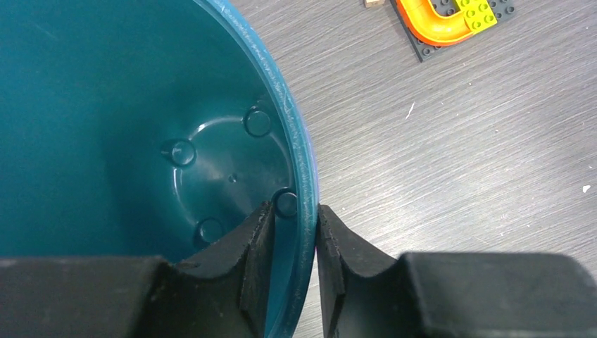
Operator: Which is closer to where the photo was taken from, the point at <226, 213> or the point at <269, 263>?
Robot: The point at <269, 263>.
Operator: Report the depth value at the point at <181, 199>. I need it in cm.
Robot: 21.5 centimeters.
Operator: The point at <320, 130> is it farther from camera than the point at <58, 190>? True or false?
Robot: True.
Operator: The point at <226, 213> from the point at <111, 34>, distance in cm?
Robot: 12.4 centimeters.
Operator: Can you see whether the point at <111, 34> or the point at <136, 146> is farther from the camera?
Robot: The point at <136, 146>.
